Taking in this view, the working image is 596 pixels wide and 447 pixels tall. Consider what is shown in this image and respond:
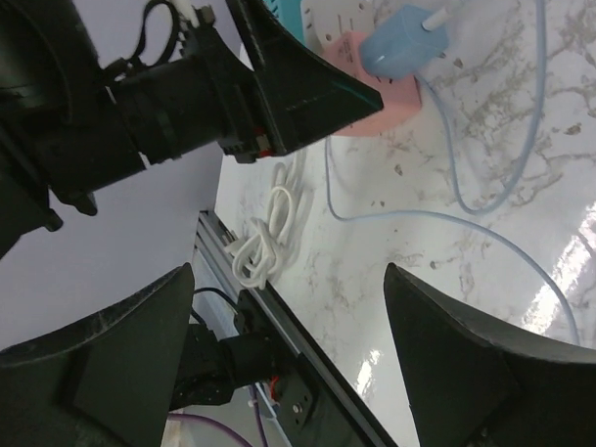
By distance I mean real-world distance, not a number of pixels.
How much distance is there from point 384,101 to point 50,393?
10.47 inches

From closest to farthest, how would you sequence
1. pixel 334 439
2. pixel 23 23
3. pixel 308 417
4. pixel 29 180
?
pixel 23 23 < pixel 29 180 < pixel 334 439 < pixel 308 417

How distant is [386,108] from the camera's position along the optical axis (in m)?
0.285

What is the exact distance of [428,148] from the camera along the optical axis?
0.295 metres

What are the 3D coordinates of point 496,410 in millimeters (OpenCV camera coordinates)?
(35, 33, 68)

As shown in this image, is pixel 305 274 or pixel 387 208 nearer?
pixel 387 208

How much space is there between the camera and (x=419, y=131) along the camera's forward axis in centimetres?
30.1

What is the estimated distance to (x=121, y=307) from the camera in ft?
0.333

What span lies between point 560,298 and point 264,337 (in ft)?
1.133

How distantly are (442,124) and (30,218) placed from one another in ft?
0.900

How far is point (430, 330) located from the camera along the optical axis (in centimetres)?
10.0

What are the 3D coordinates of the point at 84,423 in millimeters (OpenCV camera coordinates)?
(-41, 38, 72)

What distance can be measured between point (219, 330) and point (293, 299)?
25.2 cm

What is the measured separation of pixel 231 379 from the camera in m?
0.437

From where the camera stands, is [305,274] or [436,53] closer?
[436,53]

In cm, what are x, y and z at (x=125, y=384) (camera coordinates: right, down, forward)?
(-4.1, 3.8, 8.9)

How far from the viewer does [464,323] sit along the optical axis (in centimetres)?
8.9

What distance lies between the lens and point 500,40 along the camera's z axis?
0.806 feet

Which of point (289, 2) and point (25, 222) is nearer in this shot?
point (25, 222)

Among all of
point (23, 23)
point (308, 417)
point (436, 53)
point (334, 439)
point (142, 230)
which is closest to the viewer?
point (23, 23)

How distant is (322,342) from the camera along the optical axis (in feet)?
1.380

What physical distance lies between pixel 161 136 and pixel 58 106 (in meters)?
0.052

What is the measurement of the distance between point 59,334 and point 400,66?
25.9 centimetres
